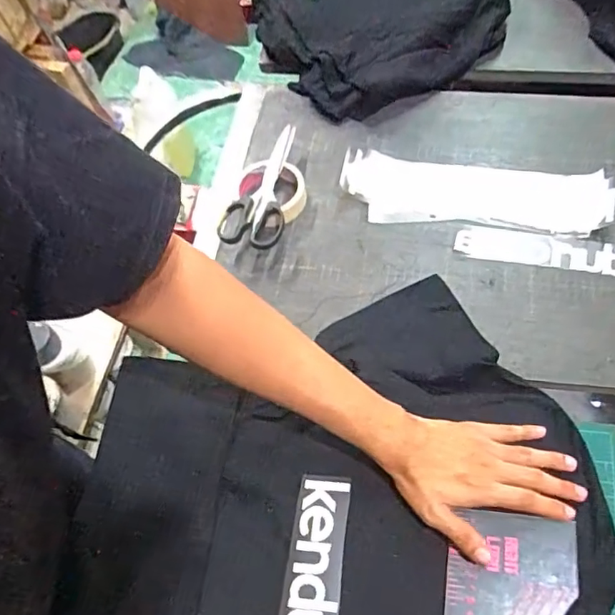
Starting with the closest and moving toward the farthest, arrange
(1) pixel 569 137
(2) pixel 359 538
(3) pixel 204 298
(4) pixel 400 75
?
(3) pixel 204 298 → (2) pixel 359 538 → (1) pixel 569 137 → (4) pixel 400 75

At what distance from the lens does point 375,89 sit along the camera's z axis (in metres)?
0.796

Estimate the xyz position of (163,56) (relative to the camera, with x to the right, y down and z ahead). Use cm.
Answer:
(-60.8, -107.0, 254.6)

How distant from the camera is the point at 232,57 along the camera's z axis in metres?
2.484

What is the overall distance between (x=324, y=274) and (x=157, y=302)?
0.893ft

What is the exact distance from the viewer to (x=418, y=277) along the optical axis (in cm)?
63.9

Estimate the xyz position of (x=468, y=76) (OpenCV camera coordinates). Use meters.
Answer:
(0.247, -0.345, 0.830)

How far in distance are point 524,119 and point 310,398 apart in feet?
1.737

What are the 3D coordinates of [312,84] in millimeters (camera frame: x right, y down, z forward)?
(12, -323, 833)

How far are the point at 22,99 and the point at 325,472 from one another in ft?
1.241

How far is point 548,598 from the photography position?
42.4 centimetres

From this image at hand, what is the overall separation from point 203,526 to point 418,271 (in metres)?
0.373

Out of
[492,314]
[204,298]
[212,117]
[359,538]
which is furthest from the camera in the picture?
[212,117]

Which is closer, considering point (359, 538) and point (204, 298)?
point (204, 298)

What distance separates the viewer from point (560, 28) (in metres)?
0.846

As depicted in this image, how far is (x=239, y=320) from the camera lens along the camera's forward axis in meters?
0.437

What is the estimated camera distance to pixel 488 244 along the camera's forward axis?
2.126ft

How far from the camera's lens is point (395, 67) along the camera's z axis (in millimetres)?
800

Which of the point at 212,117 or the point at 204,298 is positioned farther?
the point at 212,117

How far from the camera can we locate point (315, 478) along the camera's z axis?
51.3 cm

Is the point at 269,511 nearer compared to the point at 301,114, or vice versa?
the point at 269,511

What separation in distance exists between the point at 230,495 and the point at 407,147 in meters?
0.509

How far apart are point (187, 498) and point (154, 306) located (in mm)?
203
